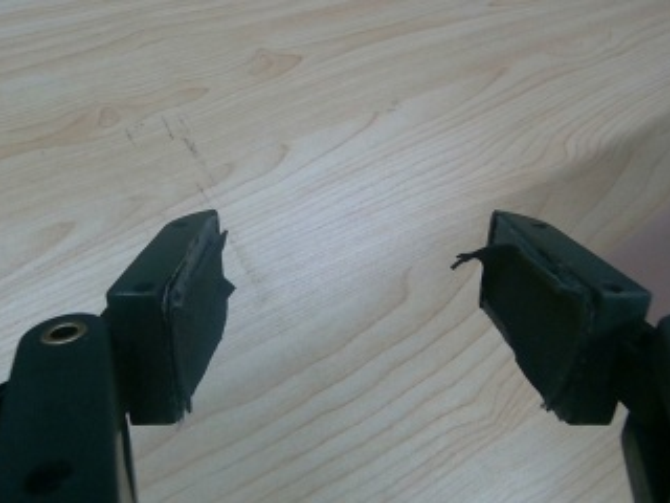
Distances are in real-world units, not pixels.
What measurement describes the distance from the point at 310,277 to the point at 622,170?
218mm

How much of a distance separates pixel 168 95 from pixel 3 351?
158 mm

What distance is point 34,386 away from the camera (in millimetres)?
58

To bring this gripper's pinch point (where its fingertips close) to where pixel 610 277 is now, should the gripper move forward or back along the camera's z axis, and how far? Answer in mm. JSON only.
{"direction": "back", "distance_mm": 37}

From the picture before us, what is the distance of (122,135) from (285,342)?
144 millimetres

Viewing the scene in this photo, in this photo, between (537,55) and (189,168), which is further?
(537,55)

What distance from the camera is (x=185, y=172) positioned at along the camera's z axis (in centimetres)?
23.5

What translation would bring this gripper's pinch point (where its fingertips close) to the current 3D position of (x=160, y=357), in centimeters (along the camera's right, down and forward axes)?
(-3.5, 1.0, -3.9)

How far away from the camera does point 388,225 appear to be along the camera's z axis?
0.24 metres

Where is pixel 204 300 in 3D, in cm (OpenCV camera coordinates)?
(-2.6, 1.0, 9.0)

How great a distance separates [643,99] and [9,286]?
41.1 cm

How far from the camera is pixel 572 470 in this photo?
19.5 centimetres

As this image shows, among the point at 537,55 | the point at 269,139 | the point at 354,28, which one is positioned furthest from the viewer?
the point at 537,55

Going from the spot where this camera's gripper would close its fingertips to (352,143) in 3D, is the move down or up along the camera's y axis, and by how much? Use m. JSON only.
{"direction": "up", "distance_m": 0.070}

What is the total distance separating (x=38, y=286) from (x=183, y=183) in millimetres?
81

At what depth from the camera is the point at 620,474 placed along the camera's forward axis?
19.8 centimetres

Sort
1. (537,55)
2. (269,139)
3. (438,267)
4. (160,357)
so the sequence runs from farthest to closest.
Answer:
(537,55) > (269,139) > (438,267) > (160,357)

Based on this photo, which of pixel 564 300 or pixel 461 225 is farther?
pixel 461 225

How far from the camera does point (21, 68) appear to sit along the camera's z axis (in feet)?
0.82

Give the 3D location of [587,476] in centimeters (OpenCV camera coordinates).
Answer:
(10.7, 9.6, 19.5)

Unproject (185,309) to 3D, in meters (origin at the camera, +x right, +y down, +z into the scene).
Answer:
(-0.027, 0.010, 0.080)

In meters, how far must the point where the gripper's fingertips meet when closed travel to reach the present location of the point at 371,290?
0.11

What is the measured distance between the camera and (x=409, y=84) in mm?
298

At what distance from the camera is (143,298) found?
72mm

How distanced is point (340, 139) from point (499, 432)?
17.2 centimetres

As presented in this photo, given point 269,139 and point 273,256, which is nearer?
point 273,256

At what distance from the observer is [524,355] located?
9.1 centimetres
